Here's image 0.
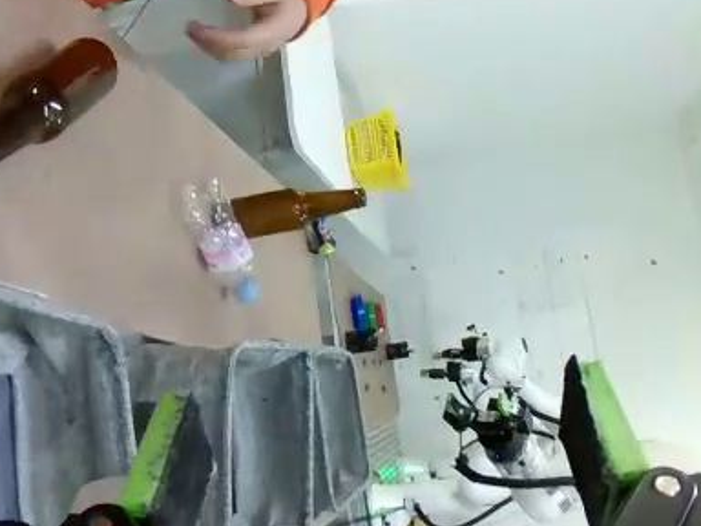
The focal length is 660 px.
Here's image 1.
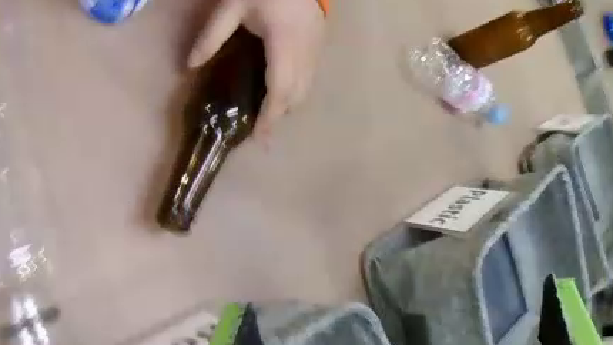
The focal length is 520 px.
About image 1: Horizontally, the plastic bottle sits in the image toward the right.
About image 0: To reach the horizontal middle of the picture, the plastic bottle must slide right.
